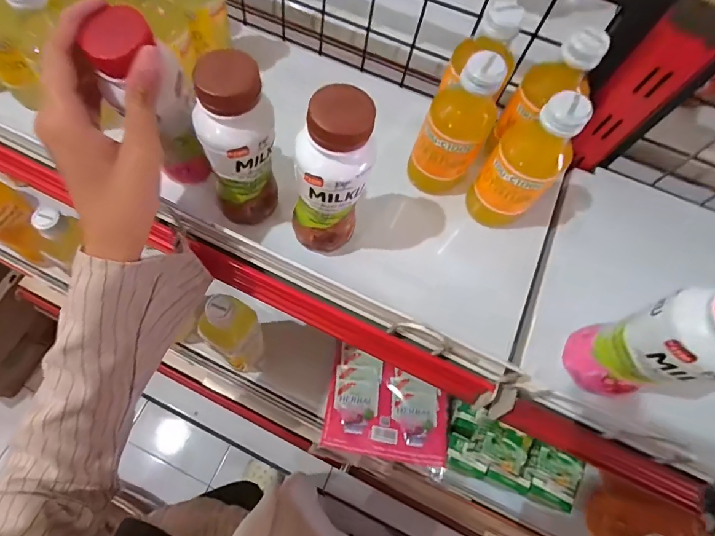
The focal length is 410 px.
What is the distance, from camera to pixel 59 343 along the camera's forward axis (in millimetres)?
251

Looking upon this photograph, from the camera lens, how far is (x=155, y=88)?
9.23 inches

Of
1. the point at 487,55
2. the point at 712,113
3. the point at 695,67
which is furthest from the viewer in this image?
the point at 712,113

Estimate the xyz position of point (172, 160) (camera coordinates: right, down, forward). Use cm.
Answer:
(-14.7, -8.5, 31.1)

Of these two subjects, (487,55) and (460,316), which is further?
(460,316)

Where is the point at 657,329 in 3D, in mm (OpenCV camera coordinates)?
(174, 36, 262)

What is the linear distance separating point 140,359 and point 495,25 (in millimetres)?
373

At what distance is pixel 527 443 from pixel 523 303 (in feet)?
0.770

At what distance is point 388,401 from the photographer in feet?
1.859

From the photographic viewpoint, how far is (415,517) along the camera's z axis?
1168mm

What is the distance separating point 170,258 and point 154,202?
43mm

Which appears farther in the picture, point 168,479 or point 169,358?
point 168,479

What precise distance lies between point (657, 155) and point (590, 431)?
28.3 cm

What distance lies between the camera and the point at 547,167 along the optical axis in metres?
0.320

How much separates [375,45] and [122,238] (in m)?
0.345

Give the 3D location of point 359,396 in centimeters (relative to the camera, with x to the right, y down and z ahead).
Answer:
(0.0, 17.7, 56.6)

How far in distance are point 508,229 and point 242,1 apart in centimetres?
37.7

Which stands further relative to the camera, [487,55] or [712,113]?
[712,113]

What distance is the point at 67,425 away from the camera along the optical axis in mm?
267

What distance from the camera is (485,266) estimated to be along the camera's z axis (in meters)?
0.380

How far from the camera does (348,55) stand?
47.6 centimetres

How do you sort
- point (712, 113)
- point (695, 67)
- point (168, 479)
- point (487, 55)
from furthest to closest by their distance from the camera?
point (168, 479), point (712, 113), point (695, 67), point (487, 55)

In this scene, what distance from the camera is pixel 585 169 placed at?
1.409 ft
